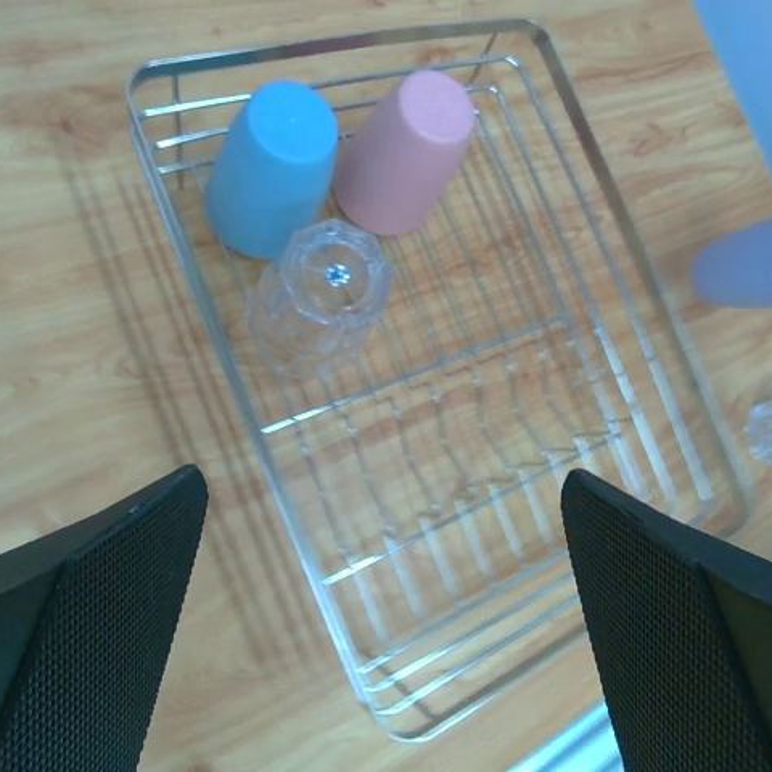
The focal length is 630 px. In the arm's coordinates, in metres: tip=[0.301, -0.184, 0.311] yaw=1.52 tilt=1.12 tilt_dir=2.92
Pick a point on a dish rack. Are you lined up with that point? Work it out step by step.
Dish rack: at (346, 45)
Going straight down, the gripper lands at: (234, 516)
Offset right in the picture ≈ 0.038 m
Offset up in the picture ≈ 0.293 m
Picture right, in the arm's axes = (cos(yaw), sin(yaw)) = (cos(1.52), sin(1.52)) = (0.051, 0.999)
Picture up, in the arm's axes = (-sin(yaw), cos(yaw)) = (-0.999, 0.051)
Move = offset right × picture right + offset up × picture up = 0.038 × (0.051, 0.999) + 0.293 × (-0.999, 0.051) = (-0.291, 0.053) m
Target = tip + move = (0.301, -0.184) + (-0.291, 0.053) = (0.010, -0.131) m
Distance to move = √((-0.291)² + 0.053²) = 0.296 m
Lined up (within 0.02 m)? 0.296 ≥ 0.02, so no
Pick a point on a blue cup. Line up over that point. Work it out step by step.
Blue cup: at (275, 166)
Going straight down, the gripper lands at: (234, 516)
Offset right in the picture ≈ -0.004 m
Offset up in the picture ≈ 0.184 m
Picture right, in the arm's axes = (cos(yaw), sin(yaw)) = (cos(1.52), sin(1.52)) = (0.051, 0.999)
Picture up, in the arm's axes = (-sin(yaw), cos(yaw)) = (-0.999, 0.051)
Move = offset right × picture right + offset up × picture up = -0.004 × (0.051, 0.999) + 0.184 × (-0.999, 0.051) = (-0.184, 0.005) m
Target = tip + move = (0.301, -0.184) + (-0.184, 0.005) = (0.117, -0.179) m
Distance to move = √((-0.184)² + 0.005²) = 0.184 m
Lined up to begin with (within 0.02 m)? 0.184 ≥ 0.02, so no
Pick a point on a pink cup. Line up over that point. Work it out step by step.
Pink cup: at (404, 148)
Going straight down, the gripper lands at: (234, 516)
Offset right in the picture ≈ 0.075 m
Offset up in the picture ≈ 0.220 m
Picture right, in the arm's axes = (cos(yaw), sin(yaw)) = (cos(1.52), sin(1.52)) = (0.051, 0.999)
Picture up, in the arm's axes = (-sin(yaw), cos(yaw)) = (-0.999, 0.051)
Move = offset right × picture right + offset up × picture up = 0.075 × (0.051, 0.999) + 0.220 × (-0.999, 0.051) = (-0.216, 0.086) m
Target = tip + move = (0.301, -0.184) + (-0.216, 0.086) = (0.085, -0.098) m
Distance to move = √((-0.216)² + 0.086²) = 0.232 m
Lined up to begin with (within 0.02 m)? 0.232 ≥ 0.02, so no
